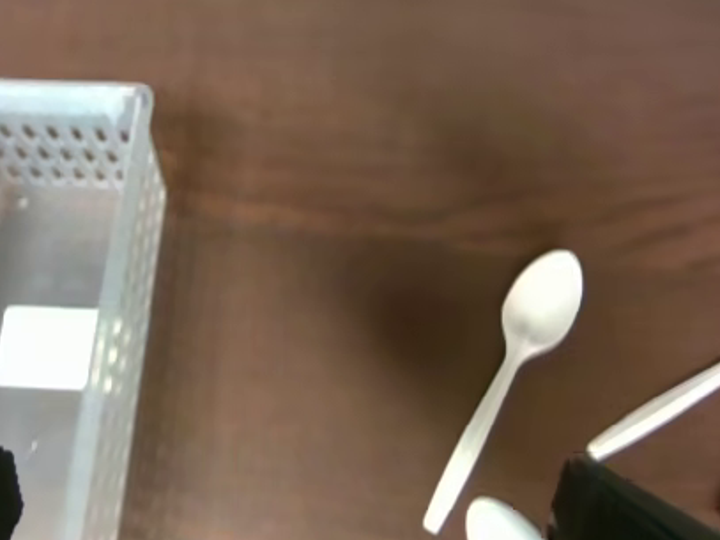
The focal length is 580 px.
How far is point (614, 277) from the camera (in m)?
0.334
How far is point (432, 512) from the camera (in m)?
0.296
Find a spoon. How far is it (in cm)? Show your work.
Pixel: (543, 298)
Edges: (429, 529), (568, 252)
Size in pixels = sqrt((568 - 429)^2 + (529 - 252)^2) = 310 px
True size ≈ 16.9 cm
Distance from the camera = focal length * true size / size in pixels = 580 * 16.9 / 310 = 31.6 cm
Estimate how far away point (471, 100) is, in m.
0.377
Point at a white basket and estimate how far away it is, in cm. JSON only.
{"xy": [16, 209], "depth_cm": 35.9}
